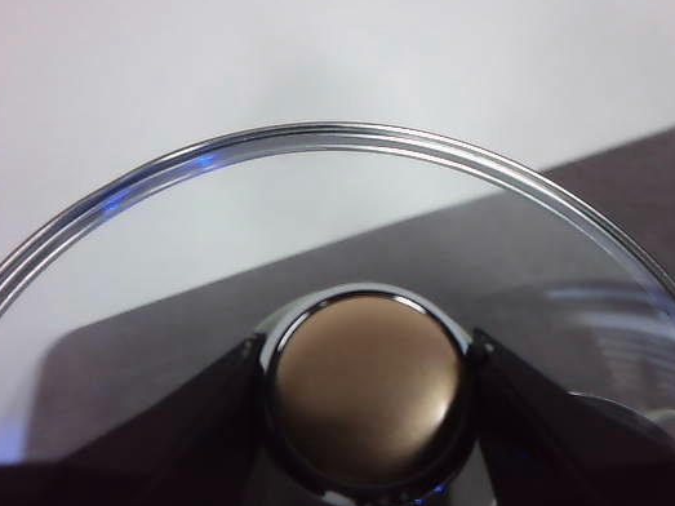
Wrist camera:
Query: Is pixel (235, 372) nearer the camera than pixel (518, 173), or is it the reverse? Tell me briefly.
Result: Pixel (235, 372).
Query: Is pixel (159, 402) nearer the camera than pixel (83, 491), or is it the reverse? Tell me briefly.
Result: Pixel (83, 491).
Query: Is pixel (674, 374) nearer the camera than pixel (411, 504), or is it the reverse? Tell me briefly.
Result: Pixel (411, 504).
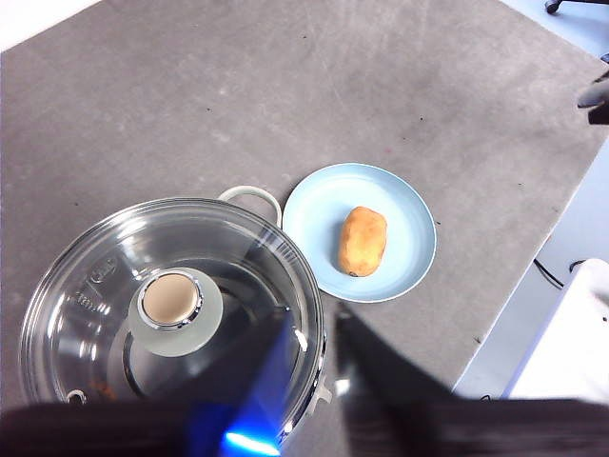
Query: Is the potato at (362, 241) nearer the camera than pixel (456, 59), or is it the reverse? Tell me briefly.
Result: The potato at (362, 241).
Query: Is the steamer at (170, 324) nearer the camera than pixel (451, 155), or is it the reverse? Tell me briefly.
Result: The steamer at (170, 324).
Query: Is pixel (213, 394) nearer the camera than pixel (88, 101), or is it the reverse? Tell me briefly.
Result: Pixel (213, 394).
